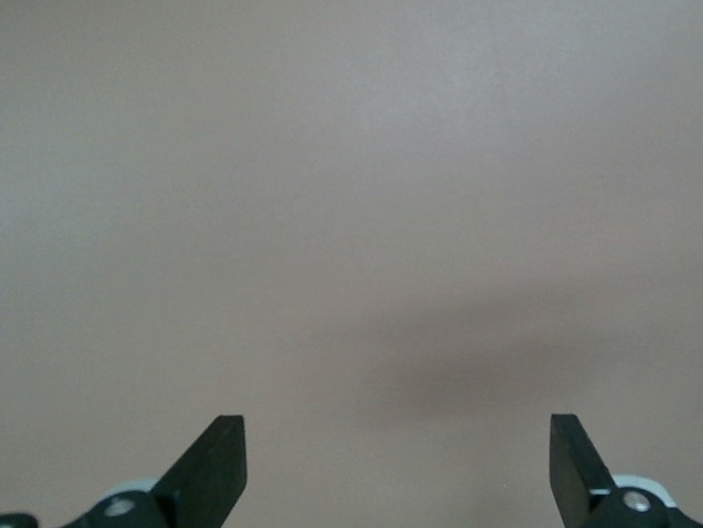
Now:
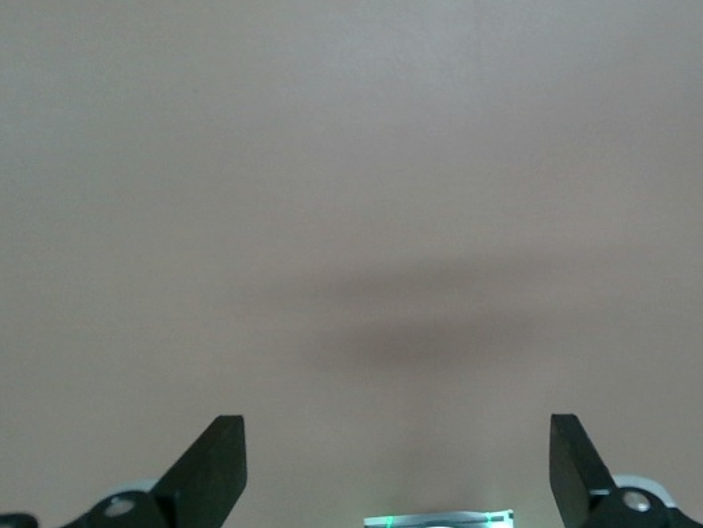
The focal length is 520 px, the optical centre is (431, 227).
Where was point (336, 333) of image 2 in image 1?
[392, 392]
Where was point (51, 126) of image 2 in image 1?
[107, 215]
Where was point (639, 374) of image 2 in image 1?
out of view
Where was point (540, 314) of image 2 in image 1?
[601, 354]
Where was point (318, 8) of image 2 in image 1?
[344, 74]
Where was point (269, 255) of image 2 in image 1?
[318, 319]
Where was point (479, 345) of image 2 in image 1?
[540, 392]
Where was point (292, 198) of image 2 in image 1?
[335, 260]
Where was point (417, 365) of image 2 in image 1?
[478, 418]
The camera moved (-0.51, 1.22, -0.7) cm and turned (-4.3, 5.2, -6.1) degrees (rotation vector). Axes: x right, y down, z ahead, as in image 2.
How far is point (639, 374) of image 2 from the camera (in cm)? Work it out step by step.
Same point in image 1: out of view, so can't triangulate
Depth by eye: about 63.2 cm
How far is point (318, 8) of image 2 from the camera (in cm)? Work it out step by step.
Same point in image 1: (344, 74)
Lens distortion: small
With the camera's turn undone = (344, 74) rotated by (4.3, -5.2, 6.1) degrees = (311, 16)
Shift in y = 16 - 8 = 8 px, too small to triangulate
Depth by eye: about 55.6 cm
